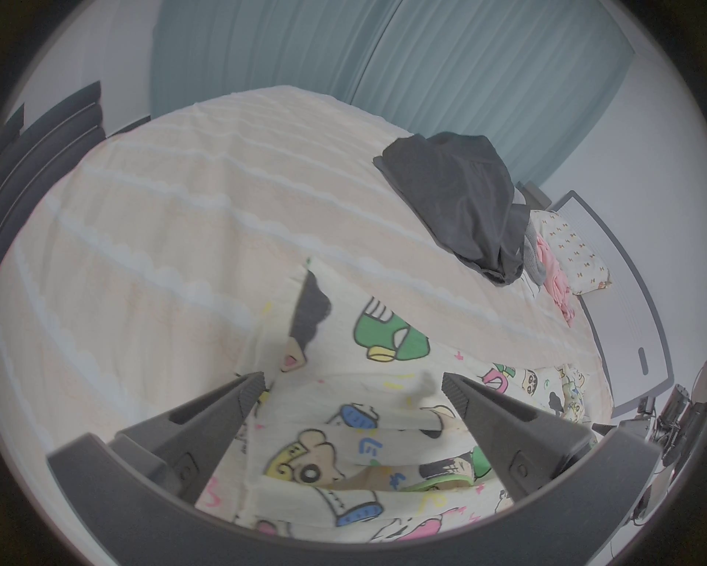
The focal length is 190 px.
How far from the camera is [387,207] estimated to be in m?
0.238

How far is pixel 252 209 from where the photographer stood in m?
0.151

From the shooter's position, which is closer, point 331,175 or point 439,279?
point 439,279

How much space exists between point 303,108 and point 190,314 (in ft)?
1.977

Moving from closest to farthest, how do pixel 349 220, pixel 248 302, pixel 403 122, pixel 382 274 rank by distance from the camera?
pixel 248 302, pixel 382 274, pixel 349 220, pixel 403 122

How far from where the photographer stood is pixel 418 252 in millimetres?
208

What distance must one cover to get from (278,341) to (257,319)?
0.065ft

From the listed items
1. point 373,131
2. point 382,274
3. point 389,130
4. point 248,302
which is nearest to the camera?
point 248,302

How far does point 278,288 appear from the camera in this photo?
12.4 centimetres

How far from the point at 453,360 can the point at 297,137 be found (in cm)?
37.5

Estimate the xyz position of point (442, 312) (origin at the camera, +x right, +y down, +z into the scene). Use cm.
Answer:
(8.6, 2.8, 17.0)

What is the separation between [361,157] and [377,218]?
182 millimetres

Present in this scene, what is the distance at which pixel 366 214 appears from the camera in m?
0.210

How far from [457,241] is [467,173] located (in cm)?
10.4

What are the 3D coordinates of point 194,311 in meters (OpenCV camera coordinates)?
(-0.094, 0.017, 0.093)

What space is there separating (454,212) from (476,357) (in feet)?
0.579

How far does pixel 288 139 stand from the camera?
260 millimetres

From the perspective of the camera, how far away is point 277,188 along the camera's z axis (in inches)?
7.05

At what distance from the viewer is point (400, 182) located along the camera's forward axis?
26.8 centimetres

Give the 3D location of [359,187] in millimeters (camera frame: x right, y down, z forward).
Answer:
(9, -130, 242)

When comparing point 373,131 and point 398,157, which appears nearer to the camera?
point 398,157

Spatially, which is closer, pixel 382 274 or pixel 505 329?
pixel 382 274

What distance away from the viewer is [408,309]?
0.156 meters
